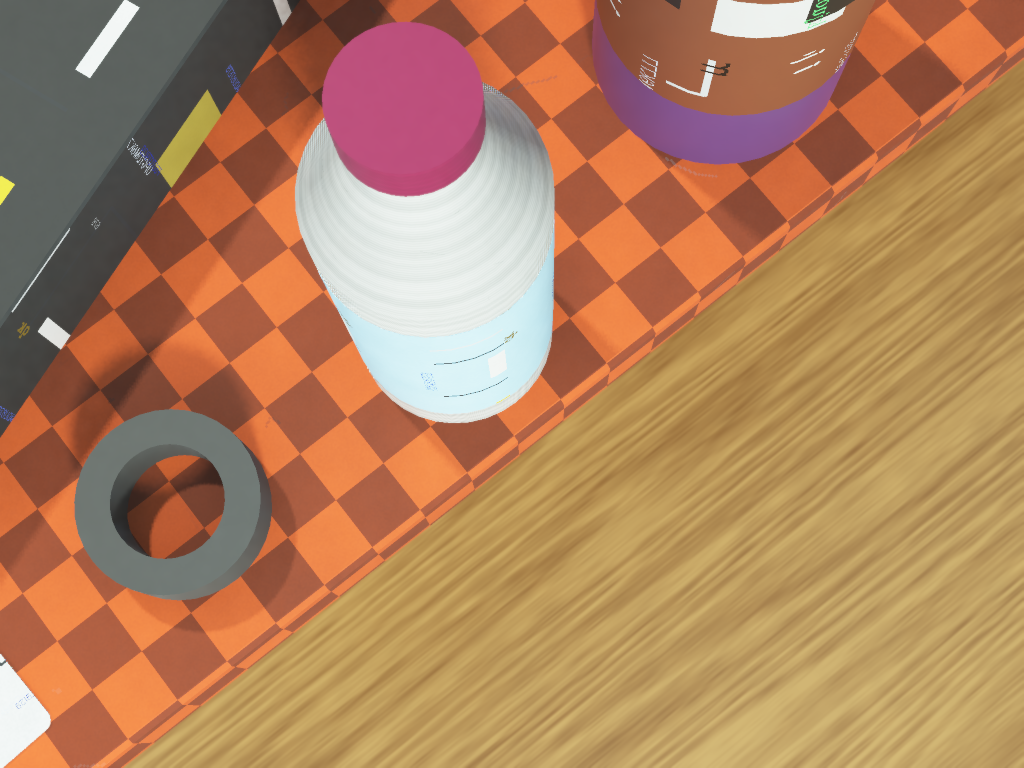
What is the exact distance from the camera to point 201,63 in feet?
1.49

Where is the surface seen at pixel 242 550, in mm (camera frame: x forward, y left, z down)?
(443, 74, 46)

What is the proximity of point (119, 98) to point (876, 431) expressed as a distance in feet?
2.81

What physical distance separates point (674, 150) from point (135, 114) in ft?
0.51

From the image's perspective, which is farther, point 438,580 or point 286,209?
point 438,580

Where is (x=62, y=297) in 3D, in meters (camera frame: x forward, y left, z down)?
(0.455, 0.127, -0.024)

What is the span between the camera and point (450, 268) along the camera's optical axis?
0.33 metres

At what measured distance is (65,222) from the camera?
43.4cm

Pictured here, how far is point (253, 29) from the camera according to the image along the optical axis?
47.5cm

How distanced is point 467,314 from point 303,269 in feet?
0.46

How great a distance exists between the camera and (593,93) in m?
0.49

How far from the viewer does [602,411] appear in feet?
3.96

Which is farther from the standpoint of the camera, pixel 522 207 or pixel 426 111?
pixel 522 207

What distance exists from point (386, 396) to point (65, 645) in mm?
115

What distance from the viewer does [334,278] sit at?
34.6 cm

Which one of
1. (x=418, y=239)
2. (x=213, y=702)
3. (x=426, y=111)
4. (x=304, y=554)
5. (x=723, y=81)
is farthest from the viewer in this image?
(x=213, y=702)

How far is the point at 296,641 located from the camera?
1.18m
